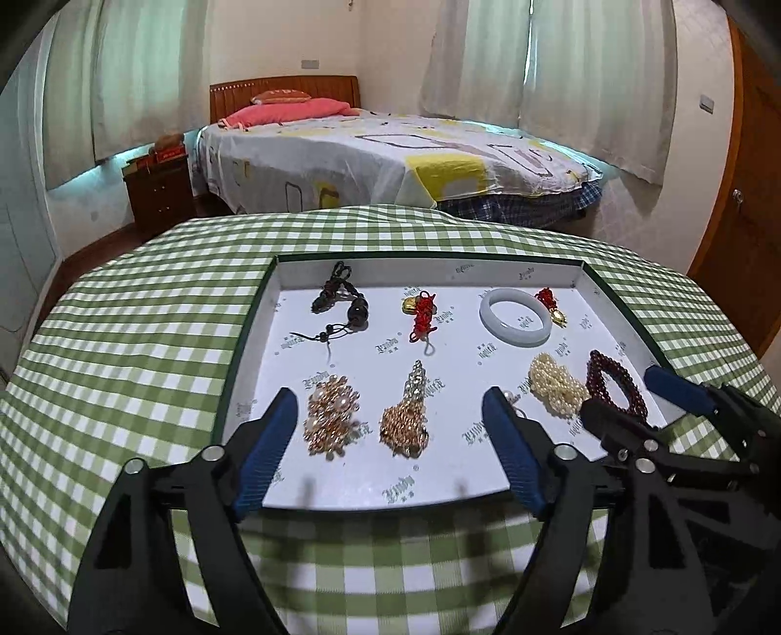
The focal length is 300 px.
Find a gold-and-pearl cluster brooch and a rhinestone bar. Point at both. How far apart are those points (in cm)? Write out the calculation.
Gold-and-pearl cluster brooch: pixel (332, 417), depth: about 16.8 cm
Rhinestone bar: pixel (407, 415), depth: about 17.4 cm
Difference in the image plane: about 4.5 cm
Depth difference = 17.4 - 16.8 = 0.6 cm
Distance = sqrt(difference in the image plane^2 + depth difference^2) = sqrt(4.5^2 + 0.6^2) = 4.5 cm
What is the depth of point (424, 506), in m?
0.111
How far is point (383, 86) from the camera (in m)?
2.067
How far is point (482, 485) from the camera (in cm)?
14.6
